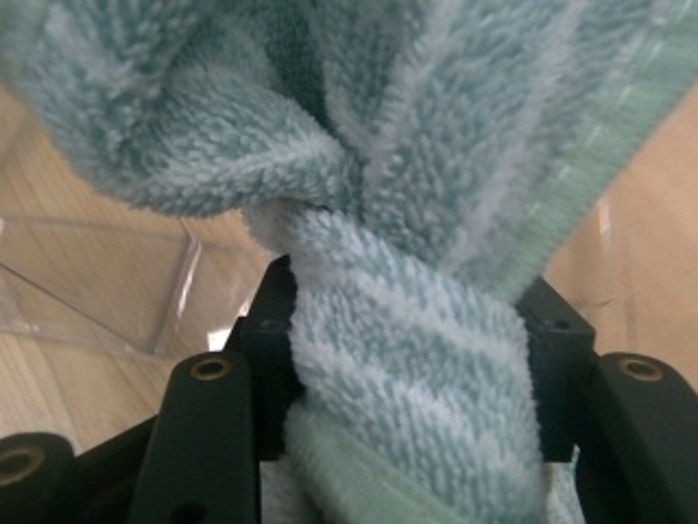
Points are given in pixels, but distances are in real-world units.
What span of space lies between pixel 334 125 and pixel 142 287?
133mm

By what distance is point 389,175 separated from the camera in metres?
0.067

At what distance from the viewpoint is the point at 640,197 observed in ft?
0.656

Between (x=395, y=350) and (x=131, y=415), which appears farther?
(x=131, y=415)

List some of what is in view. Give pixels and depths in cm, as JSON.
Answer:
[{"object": "twisted towel", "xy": [382, 164], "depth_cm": 6.8}, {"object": "box wall", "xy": [55, 271], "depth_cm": 17.8}]

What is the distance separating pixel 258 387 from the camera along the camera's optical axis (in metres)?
0.074

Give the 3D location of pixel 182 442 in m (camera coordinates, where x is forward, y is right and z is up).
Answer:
(0.056, -0.020, -0.021)

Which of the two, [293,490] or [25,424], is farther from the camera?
[25,424]

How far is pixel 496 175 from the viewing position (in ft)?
0.208

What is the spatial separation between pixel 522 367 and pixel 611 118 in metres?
0.036

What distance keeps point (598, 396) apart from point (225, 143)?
2.46 inches

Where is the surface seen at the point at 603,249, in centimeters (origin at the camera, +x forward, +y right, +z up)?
(19.0, 10.2, 0.5)

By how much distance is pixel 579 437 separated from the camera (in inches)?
2.83

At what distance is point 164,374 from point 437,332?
0.129 m

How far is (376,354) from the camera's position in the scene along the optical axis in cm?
6.8

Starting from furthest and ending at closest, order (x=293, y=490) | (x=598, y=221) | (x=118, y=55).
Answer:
1. (x=598, y=221)
2. (x=293, y=490)
3. (x=118, y=55)

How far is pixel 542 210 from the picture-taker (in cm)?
6.7

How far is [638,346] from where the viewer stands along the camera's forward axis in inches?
6.89
